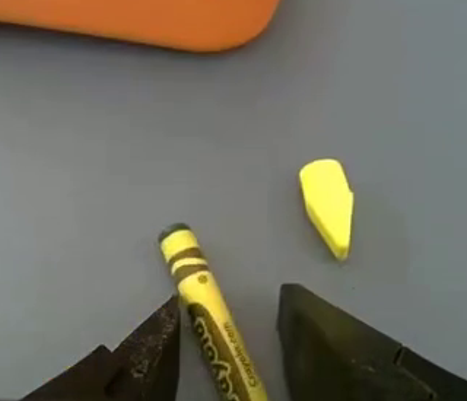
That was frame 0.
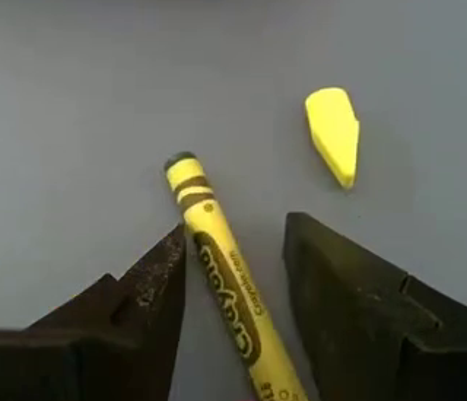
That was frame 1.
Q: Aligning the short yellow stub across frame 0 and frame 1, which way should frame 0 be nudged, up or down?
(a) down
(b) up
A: (b)
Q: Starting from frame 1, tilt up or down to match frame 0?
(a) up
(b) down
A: (a)
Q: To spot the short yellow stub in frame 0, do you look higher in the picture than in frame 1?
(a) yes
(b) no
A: (b)
